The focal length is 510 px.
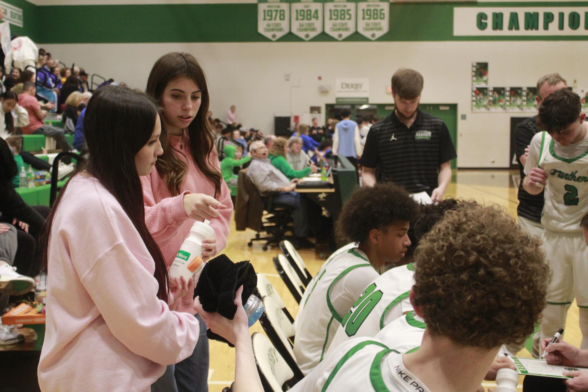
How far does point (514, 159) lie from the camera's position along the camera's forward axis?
16821mm

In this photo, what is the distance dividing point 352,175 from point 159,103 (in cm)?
404

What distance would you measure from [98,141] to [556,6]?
18707 millimetres

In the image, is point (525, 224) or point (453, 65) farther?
point (453, 65)

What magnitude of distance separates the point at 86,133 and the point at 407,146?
2.47 meters

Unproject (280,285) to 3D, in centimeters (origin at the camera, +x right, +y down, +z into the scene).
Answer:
(-14, 91, 523)

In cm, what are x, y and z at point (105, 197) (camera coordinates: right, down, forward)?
(-40, 0, 108)

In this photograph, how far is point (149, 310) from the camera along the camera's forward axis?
3.56 ft

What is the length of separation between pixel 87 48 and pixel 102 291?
18037 mm

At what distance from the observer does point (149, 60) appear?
1709cm

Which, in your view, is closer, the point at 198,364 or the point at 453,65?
the point at 198,364

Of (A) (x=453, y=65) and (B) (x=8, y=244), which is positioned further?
(A) (x=453, y=65)

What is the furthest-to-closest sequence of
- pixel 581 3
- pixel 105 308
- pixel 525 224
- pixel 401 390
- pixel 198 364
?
pixel 581 3 → pixel 525 224 → pixel 198 364 → pixel 105 308 → pixel 401 390

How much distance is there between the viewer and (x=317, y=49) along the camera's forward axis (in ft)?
55.4

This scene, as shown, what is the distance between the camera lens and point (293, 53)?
16898mm

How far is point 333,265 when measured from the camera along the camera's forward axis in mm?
2213

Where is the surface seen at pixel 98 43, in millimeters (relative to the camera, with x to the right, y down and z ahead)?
(-6463, -5049, 17055)

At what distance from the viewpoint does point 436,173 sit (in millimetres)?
3380

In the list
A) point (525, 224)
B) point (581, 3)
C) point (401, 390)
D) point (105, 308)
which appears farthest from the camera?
point (581, 3)

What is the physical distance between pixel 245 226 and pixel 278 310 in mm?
4786

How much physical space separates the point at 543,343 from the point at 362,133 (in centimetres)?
1105

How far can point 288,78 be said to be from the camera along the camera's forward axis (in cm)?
1706

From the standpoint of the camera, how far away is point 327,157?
1068 cm
